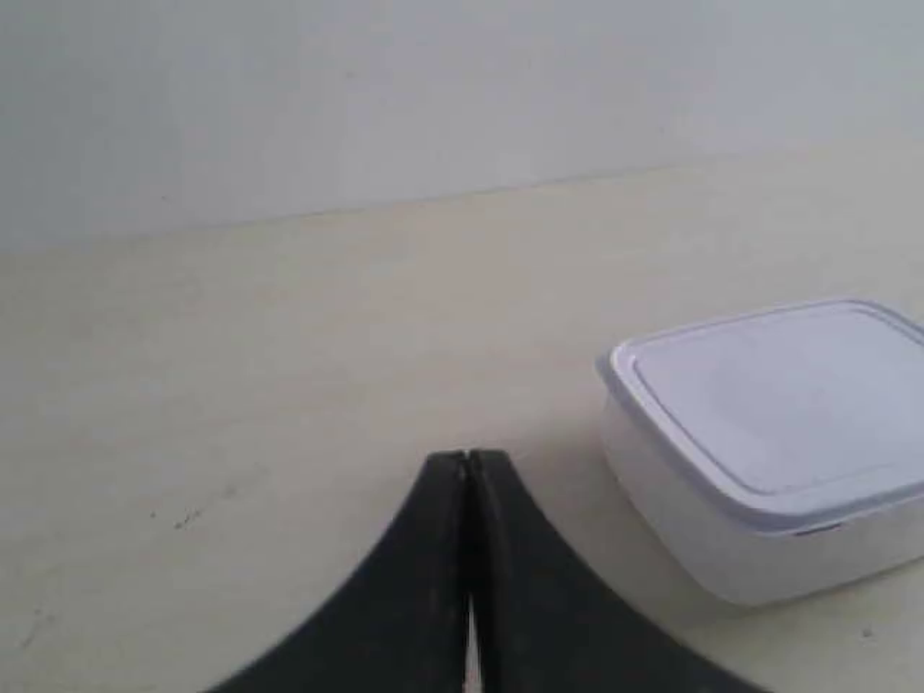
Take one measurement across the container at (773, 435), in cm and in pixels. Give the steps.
True span ≈ 15.0 cm
Opposite edges: (751, 312), (796, 597)
Span in pixels = √((796 - 751)² + (597 - 312)²) = 289 px
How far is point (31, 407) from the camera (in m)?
0.440
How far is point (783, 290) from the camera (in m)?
0.553
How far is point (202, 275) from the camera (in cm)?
58.6
